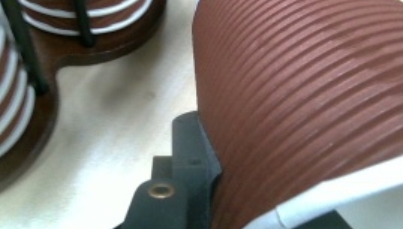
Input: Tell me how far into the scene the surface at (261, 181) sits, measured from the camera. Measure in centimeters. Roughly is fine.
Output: 7cm.
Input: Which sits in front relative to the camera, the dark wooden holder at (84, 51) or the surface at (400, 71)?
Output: The surface at (400, 71).
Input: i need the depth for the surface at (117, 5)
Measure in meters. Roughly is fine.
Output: 0.17m.
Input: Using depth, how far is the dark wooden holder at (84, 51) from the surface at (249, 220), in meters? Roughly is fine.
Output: 0.14m.
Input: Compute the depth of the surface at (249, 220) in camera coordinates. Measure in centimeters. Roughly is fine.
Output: 7cm.
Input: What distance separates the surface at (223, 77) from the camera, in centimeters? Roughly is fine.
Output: 9cm.
